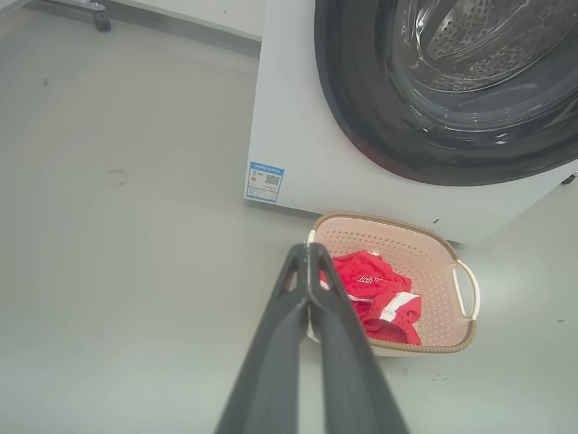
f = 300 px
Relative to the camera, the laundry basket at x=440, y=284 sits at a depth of 571 mm.
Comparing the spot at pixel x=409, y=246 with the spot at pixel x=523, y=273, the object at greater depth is the spot at pixel x=523, y=273.
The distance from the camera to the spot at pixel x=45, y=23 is 1006 mm.
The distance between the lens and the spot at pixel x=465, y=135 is 445 mm.
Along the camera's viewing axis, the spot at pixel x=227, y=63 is 1073 mm out.
